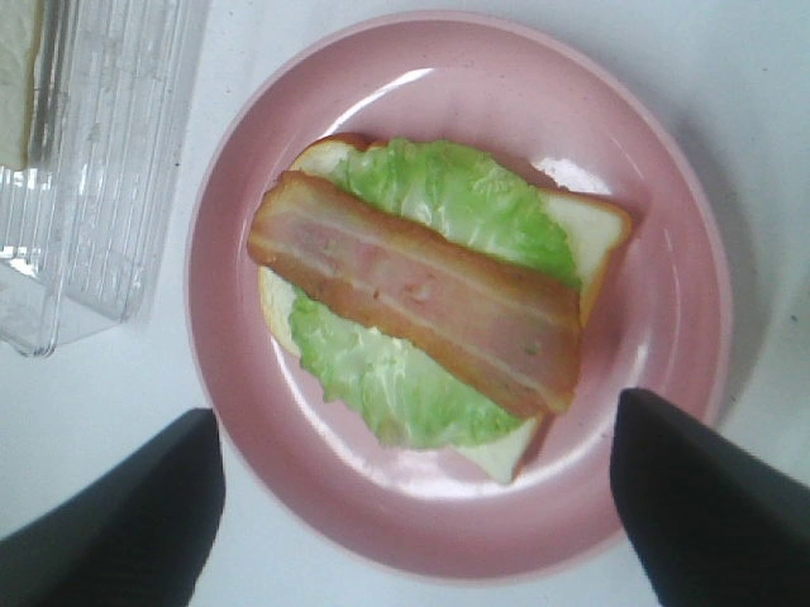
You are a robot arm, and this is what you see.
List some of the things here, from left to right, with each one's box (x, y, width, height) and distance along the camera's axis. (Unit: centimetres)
1. clear plastic container: [0, 0, 208, 355], 33.5 cm
2. pink plate: [189, 13, 541, 565], 21.7 cm
3. bacon strip: [248, 171, 332, 246], 21.5 cm
4. bread slice: [258, 134, 372, 349], 20.9 cm
5. green lettuce leaf: [290, 139, 290, 310], 23.5 cm

